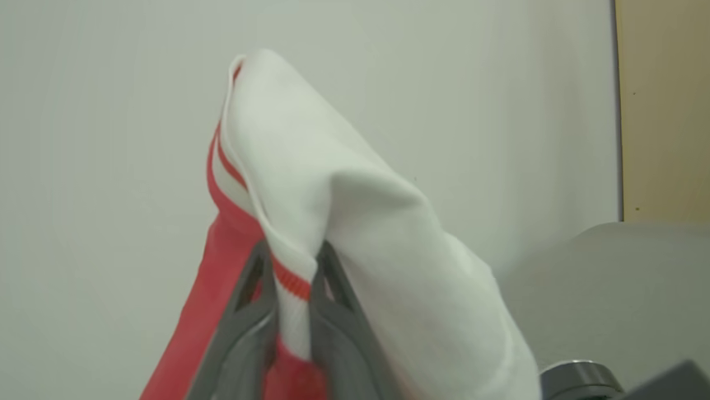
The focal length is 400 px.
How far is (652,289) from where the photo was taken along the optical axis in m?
0.80

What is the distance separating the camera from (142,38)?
605 mm

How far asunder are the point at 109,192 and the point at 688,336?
2.960ft

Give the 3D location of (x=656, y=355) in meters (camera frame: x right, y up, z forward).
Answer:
(0.424, -0.219, 0.593)

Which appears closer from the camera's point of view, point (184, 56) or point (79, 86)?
point (79, 86)

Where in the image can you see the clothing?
(347,221)

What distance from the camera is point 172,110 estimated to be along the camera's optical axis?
2.077ft

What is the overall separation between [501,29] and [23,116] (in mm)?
1168

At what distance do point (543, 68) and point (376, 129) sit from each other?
2.495ft

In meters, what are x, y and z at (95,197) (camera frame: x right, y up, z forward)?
(-0.394, 0.005, 0.559)

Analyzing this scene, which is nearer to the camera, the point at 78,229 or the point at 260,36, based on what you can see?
the point at 78,229

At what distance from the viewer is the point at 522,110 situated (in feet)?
4.10

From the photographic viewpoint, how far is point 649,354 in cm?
59.9

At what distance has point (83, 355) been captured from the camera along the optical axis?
534 mm

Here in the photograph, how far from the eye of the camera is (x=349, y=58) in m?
0.85

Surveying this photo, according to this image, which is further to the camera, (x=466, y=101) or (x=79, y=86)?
(x=466, y=101)

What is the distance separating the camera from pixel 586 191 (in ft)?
4.45

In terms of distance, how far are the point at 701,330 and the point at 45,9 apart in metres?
1.08
